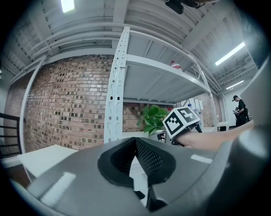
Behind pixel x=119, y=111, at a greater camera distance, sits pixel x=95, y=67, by 0.668 m.
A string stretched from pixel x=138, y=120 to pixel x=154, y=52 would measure 0.856 m.
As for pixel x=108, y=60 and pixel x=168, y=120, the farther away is pixel x=108, y=60.
